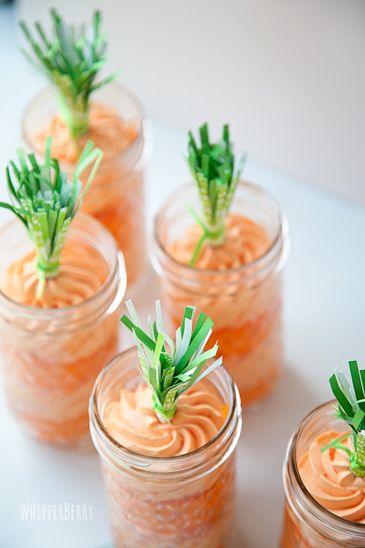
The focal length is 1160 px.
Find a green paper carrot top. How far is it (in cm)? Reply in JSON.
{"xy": [213, 184], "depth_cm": 59.3}
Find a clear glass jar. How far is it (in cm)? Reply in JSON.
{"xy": [230, 288], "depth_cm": 60.8}
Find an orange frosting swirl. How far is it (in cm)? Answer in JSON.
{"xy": [165, 435], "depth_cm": 54.9}
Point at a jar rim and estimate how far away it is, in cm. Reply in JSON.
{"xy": [152, 458], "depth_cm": 52.4}
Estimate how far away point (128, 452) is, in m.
0.528
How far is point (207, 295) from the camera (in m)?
0.609
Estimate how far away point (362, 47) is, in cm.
67.8
